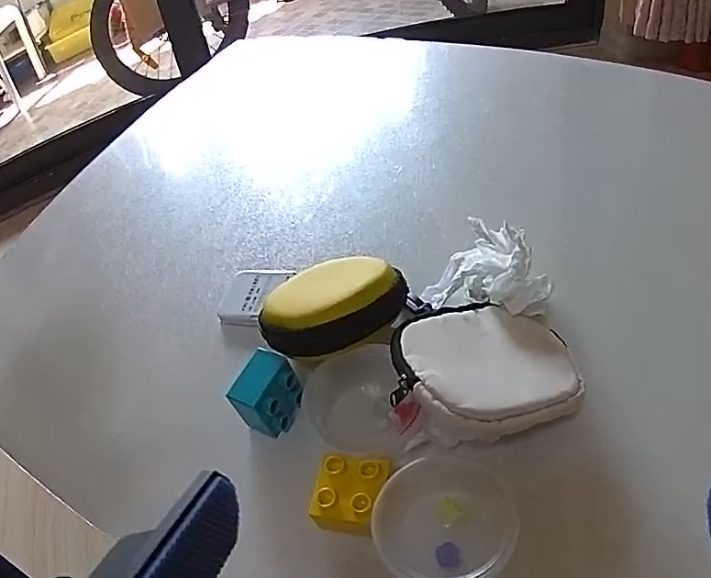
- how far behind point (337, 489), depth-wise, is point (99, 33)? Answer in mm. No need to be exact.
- 1244 mm.
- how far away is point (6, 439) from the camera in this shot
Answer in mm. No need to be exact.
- Looks like 326 mm.
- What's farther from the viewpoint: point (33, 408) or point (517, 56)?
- Point (517, 56) is further away.
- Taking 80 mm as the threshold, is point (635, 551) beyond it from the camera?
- yes
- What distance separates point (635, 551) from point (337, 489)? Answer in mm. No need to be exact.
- 134 mm or so.
